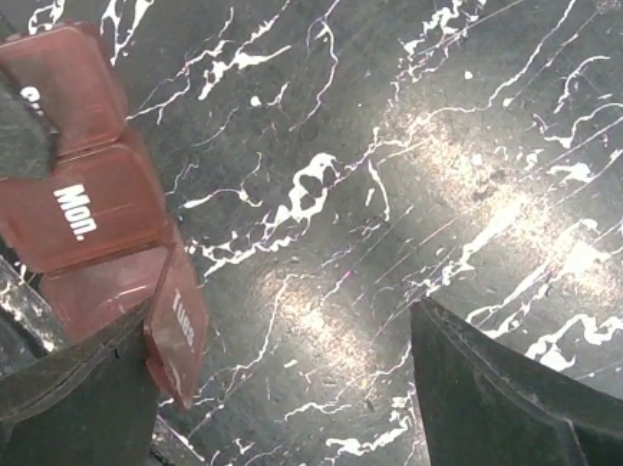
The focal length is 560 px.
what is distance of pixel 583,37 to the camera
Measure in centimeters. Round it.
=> 32 cm
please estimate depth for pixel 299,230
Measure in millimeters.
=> 346 mm
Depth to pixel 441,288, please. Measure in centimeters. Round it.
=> 34 cm
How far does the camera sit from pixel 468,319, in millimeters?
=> 334 mm
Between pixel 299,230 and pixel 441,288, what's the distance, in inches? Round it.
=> 4 in
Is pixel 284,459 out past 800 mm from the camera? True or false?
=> false
